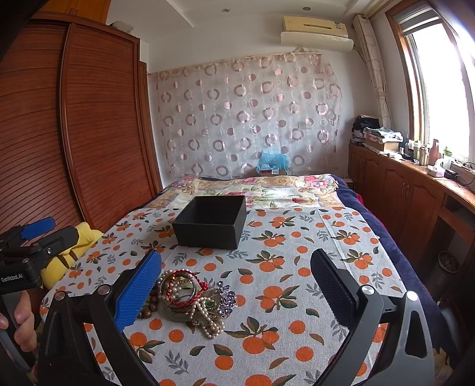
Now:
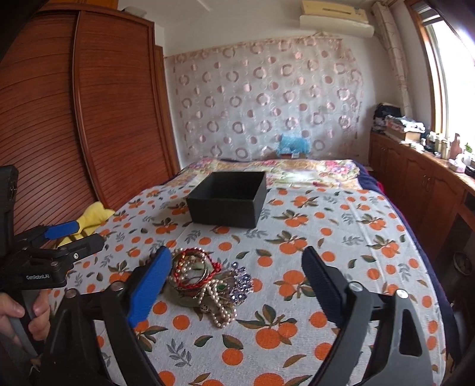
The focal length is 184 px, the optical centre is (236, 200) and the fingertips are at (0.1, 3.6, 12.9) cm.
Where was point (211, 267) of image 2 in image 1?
[199, 286]
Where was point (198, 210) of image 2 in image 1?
[184, 234]
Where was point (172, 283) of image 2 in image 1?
[164, 301]
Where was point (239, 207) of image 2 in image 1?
[221, 230]
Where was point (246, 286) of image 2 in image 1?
[231, 302]
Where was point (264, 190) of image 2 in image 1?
[244, 213]
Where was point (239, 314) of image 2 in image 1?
[226, 326]
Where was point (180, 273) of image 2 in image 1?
[171, 293]
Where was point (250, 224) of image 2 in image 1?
[232, 246]
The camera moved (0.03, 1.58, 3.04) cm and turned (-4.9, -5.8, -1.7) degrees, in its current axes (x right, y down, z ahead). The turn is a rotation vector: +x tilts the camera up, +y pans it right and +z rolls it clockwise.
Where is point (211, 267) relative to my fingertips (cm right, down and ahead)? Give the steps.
Same point in image 1: (199, 286)
Lens distortion: small
With the camera's turn undone = (199, 286) rotated by (4.9, 5.8, 1.7) degrees = (217, 266)
Parallax in x = 217 - 211 = 6 px, too small to triangulate
Depth by eye: about 24.3 cm
Right of the camera: about -3.6 cm
Down from the camera: about 9.5 cm
From the fingertips = (right, down, depth) - fingertips = (-3.6, 9.5, 24.3) - (0.1, 3.6, 12.9) = (-3.7, 5.9, 11.4) cm
Between the fingers? no
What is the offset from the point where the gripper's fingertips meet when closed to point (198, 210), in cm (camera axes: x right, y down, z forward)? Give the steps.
Same point in image 1: (184, 234)
Lens distortion: small
With the camera's turn undone = (184, 234) rotated by (4.9, 5.8, 1.7) degrees = (203, 216)
Parallax in y = 216 - 210 = 6 px, too small to triangulate
Depth by eye: about 32.9 cm
Right of the camera: about -6.9 cm
Down from the camera: about 1.9 cm
From the fingertips = (right, down, depth) - fingertips = (-6.9, 1.9, 32.9) - (0.1, 3.6, 12.9) = (-7.0, -1.7, 20.0) cm
Between the fingers? no
